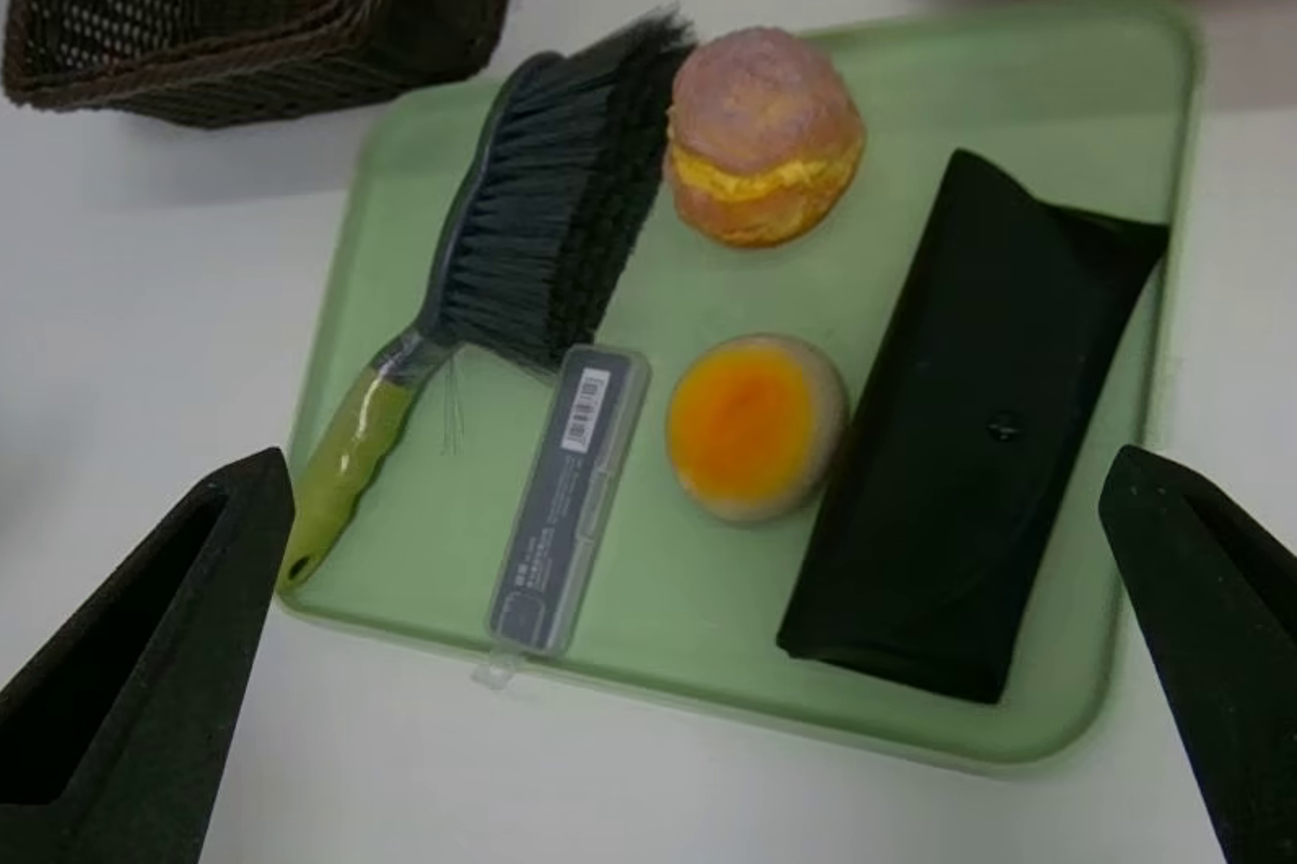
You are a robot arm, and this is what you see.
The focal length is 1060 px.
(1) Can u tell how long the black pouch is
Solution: 0.160 meters.
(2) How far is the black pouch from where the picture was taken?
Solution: 0.330 meters from the camera.
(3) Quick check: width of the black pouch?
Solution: Somewhere near 0.067 meters.
